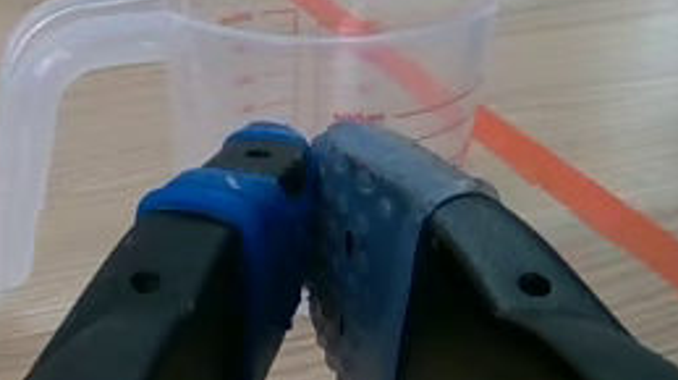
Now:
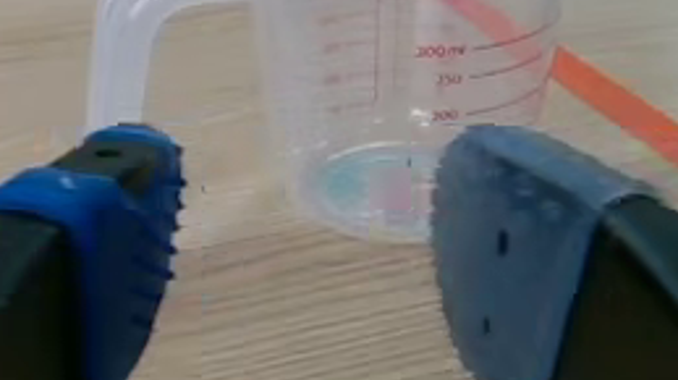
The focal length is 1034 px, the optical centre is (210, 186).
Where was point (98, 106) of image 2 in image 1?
[1, 169]
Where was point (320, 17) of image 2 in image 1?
[234, 81]
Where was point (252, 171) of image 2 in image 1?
hidden
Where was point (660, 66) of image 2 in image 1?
[581, 126]
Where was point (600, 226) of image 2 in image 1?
on the gripper
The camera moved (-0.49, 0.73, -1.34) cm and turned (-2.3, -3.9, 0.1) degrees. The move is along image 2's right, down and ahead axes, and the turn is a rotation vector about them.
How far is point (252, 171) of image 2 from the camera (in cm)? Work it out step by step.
In image 1: hidden, so can't triangulate
Estimated depth ≈ 33.7 cm
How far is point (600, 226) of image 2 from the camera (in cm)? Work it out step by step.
In image 1: it moves with the camera, so can't triangulate
Estimated depth ≈ 11.4 cm
